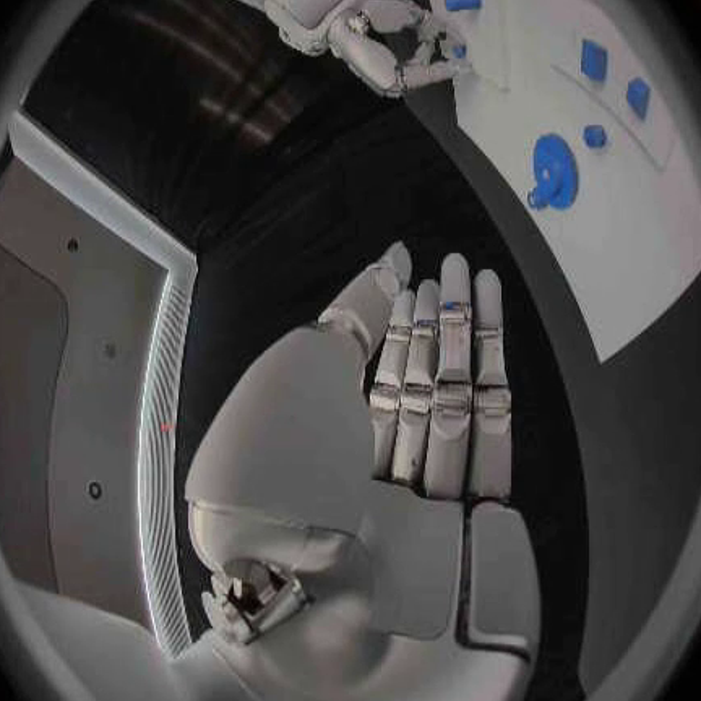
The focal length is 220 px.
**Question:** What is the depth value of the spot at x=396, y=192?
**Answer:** 79.6 cm

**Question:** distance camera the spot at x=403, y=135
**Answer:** 85.2 cm

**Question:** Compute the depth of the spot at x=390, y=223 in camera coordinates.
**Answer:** 77.7 cm

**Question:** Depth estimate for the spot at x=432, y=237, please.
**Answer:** 69.2 cm

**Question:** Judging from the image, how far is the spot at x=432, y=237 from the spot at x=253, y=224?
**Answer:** 106.4 cm

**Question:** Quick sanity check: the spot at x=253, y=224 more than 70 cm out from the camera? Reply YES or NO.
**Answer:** YES

